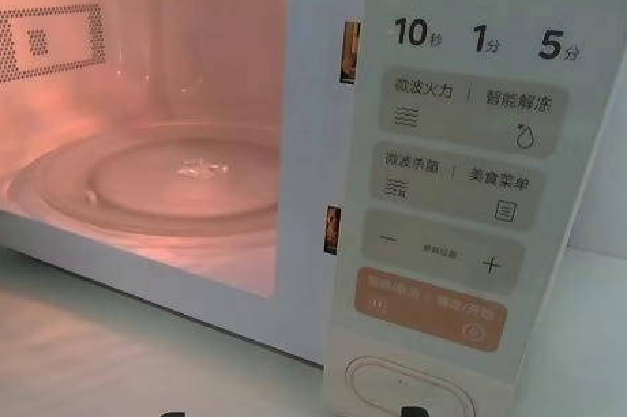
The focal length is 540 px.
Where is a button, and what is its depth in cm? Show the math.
Pixel: (385, 384)
Opposite edges: (347, 372), (473, 416)
Apparent size = √((473 − 347)² + (416 − 372)²) = 133 px
Physical size ≈ 5.7 cm
Distance = focal length × physical size ÷ apparent size = 540 × 5.7 ÷ 133 = 23.1 cm
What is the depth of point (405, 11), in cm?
17.5
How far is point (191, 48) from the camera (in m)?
0.58
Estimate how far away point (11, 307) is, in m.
0.36
